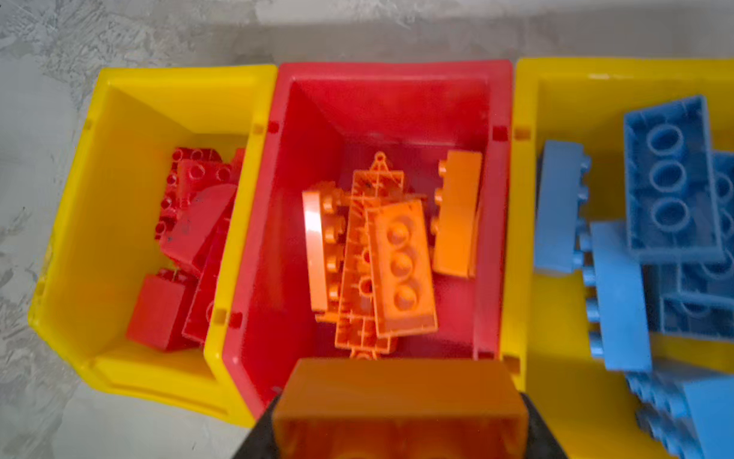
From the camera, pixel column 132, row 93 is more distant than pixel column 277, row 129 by 4.5 cm.
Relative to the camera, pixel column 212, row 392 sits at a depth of 23.9 cm.
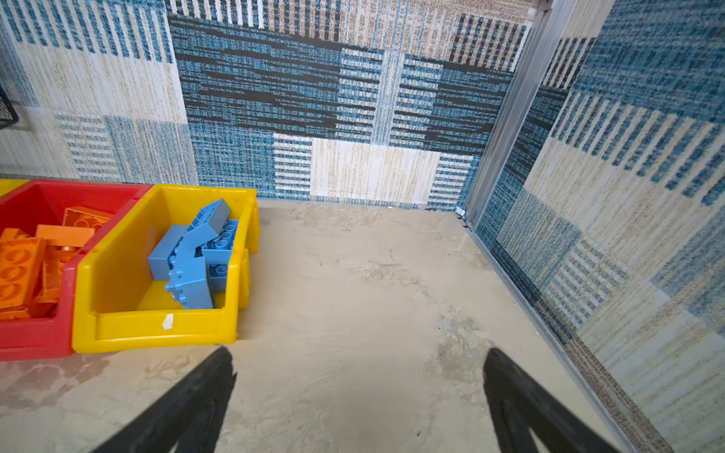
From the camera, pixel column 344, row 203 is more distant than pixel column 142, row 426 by 48.6 cm.
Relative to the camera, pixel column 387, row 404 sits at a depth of 23.7 cm.
